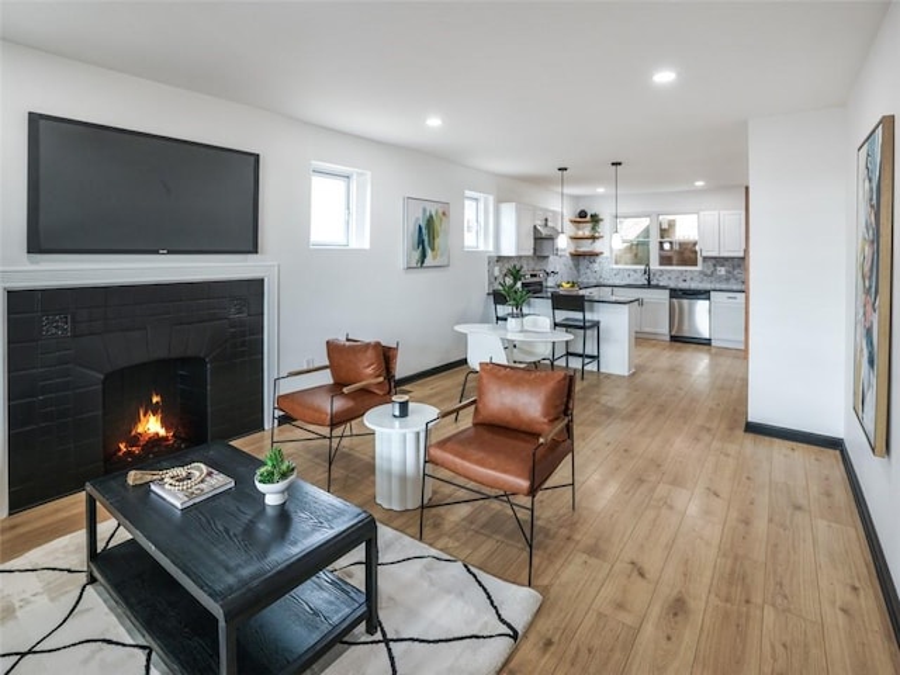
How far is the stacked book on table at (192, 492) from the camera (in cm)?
210.5
